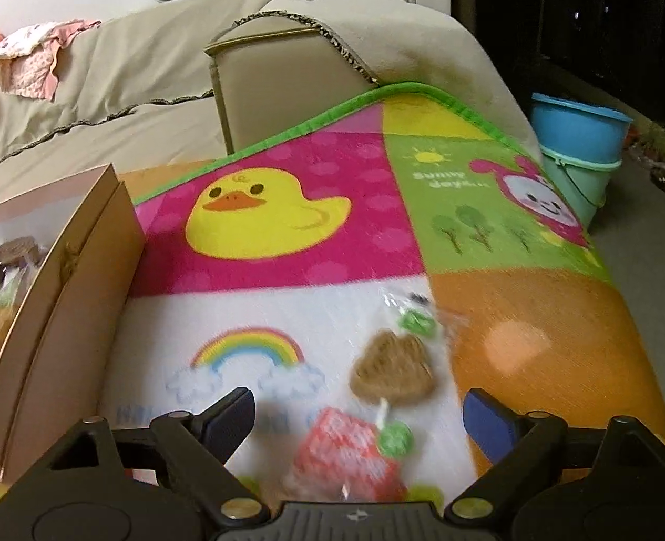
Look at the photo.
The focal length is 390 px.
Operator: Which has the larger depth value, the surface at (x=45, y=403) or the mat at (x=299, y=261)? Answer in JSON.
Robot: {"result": "mat at (x=299, y=261)"}
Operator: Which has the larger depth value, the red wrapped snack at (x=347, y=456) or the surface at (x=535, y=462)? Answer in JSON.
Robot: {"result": "red wrapped snack at (x=347, y=456)"}
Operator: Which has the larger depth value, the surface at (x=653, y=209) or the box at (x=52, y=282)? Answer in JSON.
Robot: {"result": "surface at (x=653, y=209)"}
